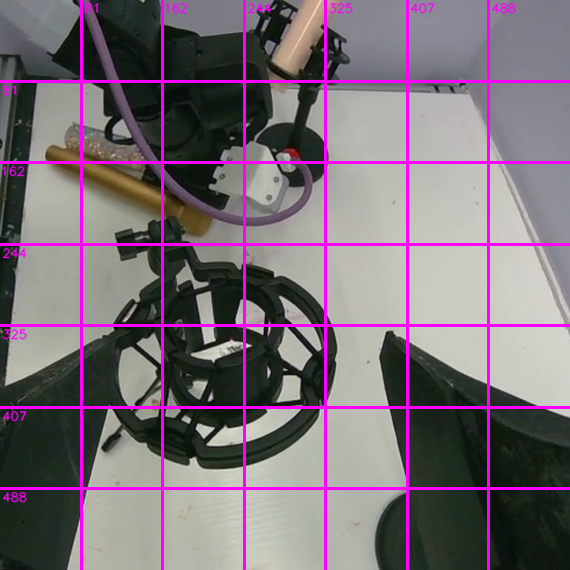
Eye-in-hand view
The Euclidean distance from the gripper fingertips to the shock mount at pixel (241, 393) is 46 mm.
